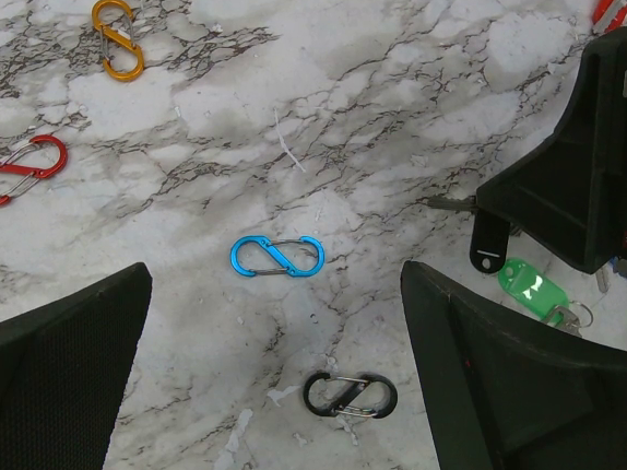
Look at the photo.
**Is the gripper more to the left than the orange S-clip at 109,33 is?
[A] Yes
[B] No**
[B] No

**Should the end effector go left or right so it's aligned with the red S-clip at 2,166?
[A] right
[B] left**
[B] left

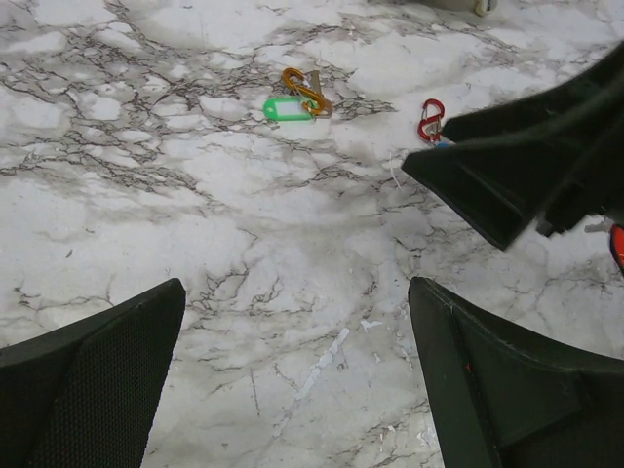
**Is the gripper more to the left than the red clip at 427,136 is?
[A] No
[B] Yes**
[B] Yes

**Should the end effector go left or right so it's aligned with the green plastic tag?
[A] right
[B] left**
[B] left

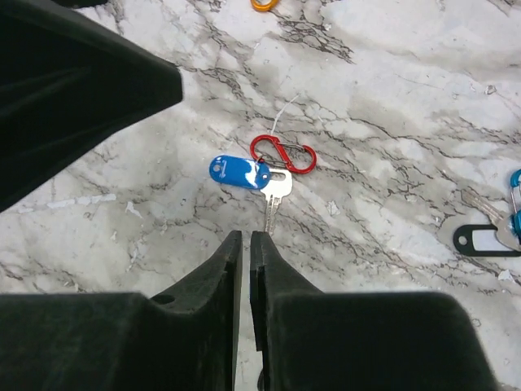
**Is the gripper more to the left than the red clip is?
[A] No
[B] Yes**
[B] Yes

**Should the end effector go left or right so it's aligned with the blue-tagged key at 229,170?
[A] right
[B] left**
[B] left

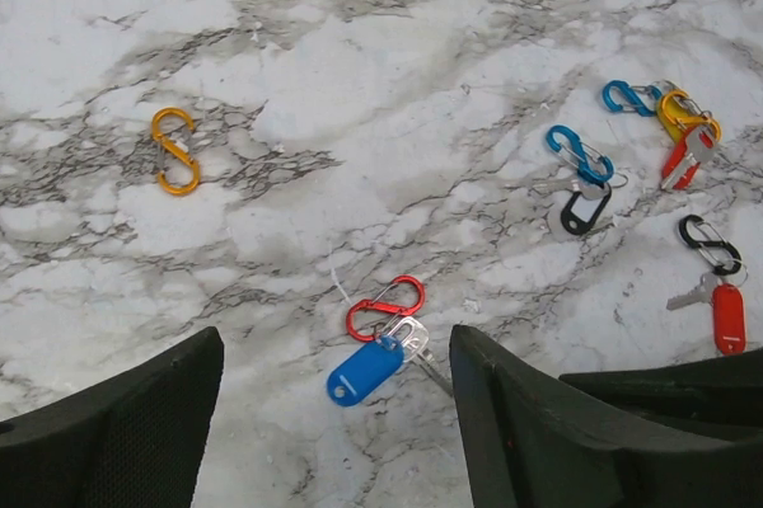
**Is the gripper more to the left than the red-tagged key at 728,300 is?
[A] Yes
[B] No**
[A] Yes

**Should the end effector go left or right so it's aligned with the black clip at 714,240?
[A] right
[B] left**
[A] right

